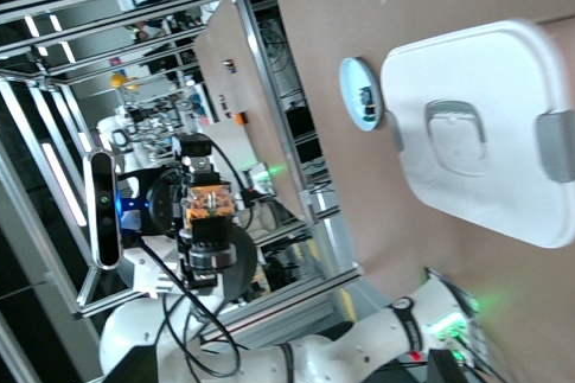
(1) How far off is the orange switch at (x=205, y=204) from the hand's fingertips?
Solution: approximately 21.8 centimetres
